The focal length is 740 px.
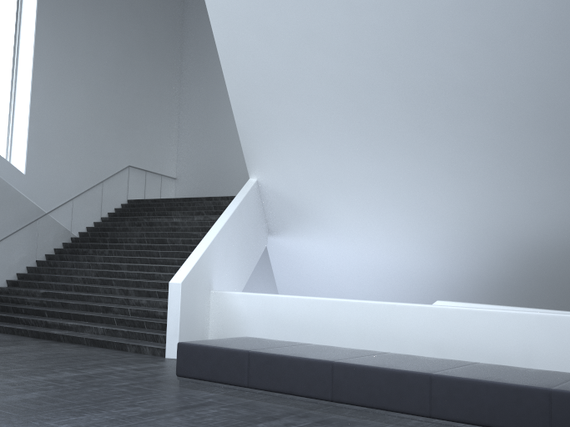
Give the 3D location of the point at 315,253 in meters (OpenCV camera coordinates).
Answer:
(0.79, 1.02, 19.27)

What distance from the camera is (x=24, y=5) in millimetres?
19077

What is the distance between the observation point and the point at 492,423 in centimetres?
728

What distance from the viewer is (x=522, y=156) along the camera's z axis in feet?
41.5

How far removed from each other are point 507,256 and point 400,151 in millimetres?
3028

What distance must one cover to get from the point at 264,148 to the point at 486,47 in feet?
21.8

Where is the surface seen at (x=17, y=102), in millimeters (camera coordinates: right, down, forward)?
(-7016, -2915, 18888)

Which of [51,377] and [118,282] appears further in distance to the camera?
[118,282]

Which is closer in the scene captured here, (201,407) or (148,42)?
(201,407)

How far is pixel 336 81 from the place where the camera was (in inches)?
544

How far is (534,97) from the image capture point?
11584 mm

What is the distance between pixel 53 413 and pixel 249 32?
8.79 metres

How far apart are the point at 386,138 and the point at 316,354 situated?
20.8 feet

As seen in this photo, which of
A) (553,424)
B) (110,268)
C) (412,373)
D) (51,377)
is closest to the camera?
(553,424)

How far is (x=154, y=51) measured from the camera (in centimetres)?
2515

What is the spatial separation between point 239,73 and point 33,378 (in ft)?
26.2

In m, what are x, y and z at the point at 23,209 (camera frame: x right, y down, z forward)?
(-6.70, -0.09, 18.61)

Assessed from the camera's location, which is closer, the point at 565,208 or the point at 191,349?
the point at 191,349

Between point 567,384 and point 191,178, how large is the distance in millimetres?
20145

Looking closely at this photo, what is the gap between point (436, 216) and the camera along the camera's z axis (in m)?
15.2

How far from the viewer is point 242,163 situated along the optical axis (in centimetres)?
2512

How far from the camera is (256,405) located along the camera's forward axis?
8522 millimetres

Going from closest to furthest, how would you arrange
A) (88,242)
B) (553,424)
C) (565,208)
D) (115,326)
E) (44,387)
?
(553,424), (44,387), (565,208), (115,326), (88,242)
